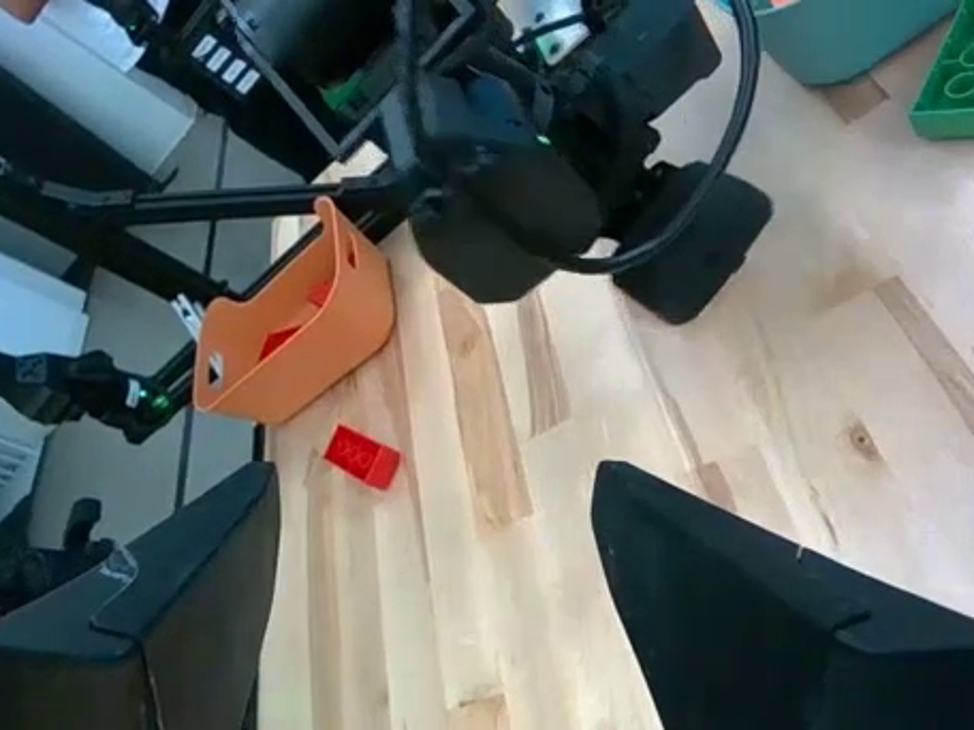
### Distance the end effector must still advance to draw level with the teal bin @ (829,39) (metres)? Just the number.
0.290

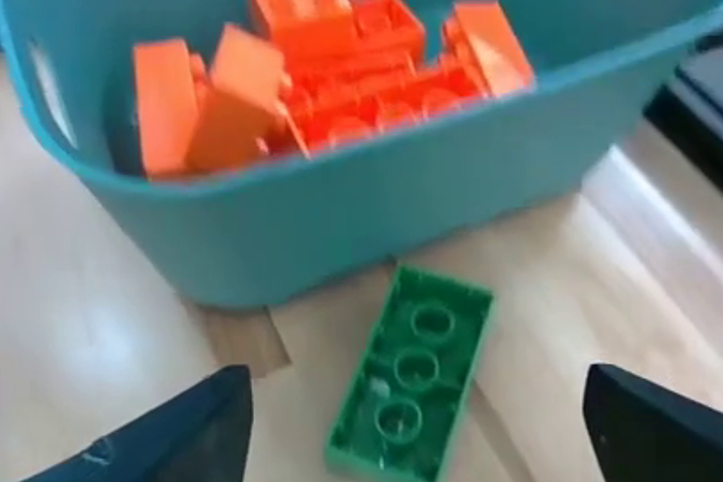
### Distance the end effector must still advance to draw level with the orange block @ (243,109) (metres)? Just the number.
0.083

